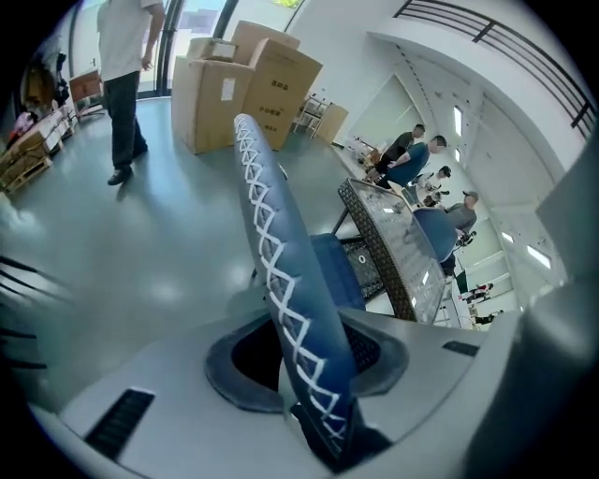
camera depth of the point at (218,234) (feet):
3
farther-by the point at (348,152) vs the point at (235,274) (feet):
10
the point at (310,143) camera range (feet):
8
